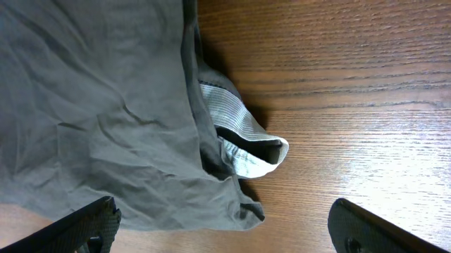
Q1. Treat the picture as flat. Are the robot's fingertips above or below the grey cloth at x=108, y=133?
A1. In the picture, the robot's fingertips are below the grey cloth at x=108, y=133.

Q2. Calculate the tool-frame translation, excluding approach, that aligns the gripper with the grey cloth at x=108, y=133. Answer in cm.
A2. Move the gripper 11.0 cm to the left and 2.6 cm down.

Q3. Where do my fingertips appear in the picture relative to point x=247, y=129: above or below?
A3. The fingertips appear below point x=247, y=129 in the picture.

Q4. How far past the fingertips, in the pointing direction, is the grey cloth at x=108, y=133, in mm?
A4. 122 mm along the approach axis.

